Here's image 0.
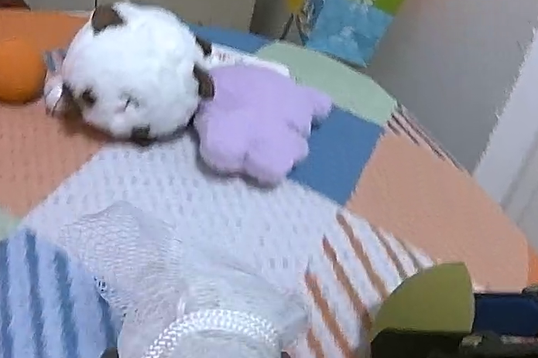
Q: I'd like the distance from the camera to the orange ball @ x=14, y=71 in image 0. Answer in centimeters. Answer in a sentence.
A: The orange ball @ x=14, y=71 in image 0 sits about 32.3 cm away.
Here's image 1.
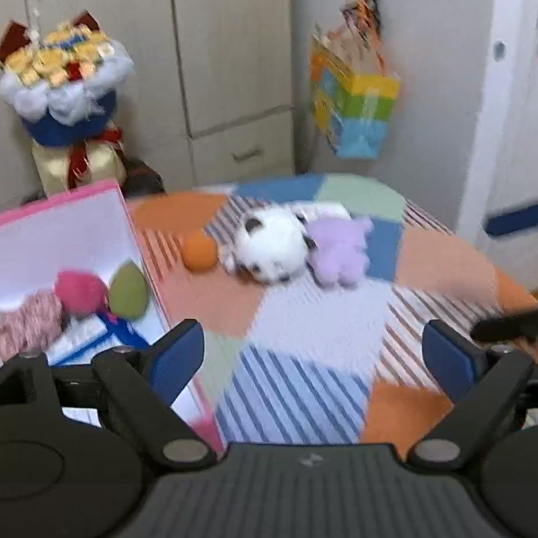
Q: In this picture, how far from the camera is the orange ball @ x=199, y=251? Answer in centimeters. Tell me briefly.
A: Looks like 44.6 cm.
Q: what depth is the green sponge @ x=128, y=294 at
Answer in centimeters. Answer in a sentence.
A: It's roughly 37.6 cm from the lens.
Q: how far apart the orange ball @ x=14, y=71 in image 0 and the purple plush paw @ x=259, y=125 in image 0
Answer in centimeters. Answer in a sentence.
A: It comes to 14.7 cm.
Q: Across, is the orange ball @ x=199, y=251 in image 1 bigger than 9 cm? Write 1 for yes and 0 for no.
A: 0
